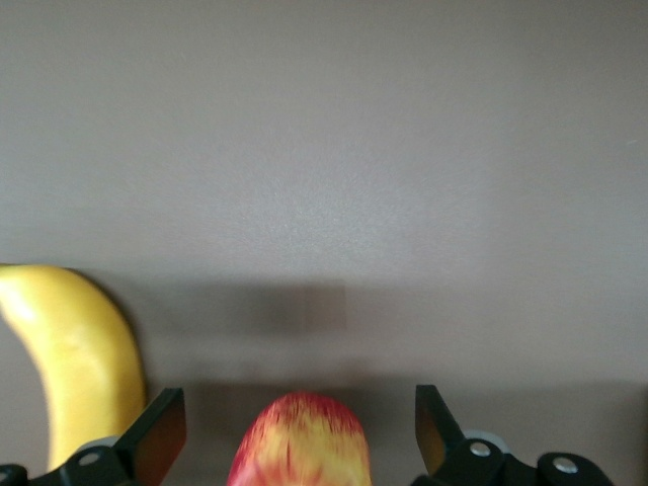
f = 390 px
Operator: Fill the blank with right or left so the sentence is correct for the camera view: 'The gripper is not to the ___ of the banana seen at (77, 354).'
Robot: left
Operator: Suppose someone rolled the apple seen at (301, 450) directly at the banana seen at (77, 354). Would it head toward the left or right of the photo?
Robot: left
Operator: Suppose the image is rotated 180 degrees. Which of the apple seen at (301, 450) or the banana seen at (77, 354) would end up nearer the top edge?
Robot: the apple
Operator: With y measured downward from the top of the image, whose center has the lower y number, the apple seen at (301, 450) or the banana seen at (77, 354)?
Robot: the banana
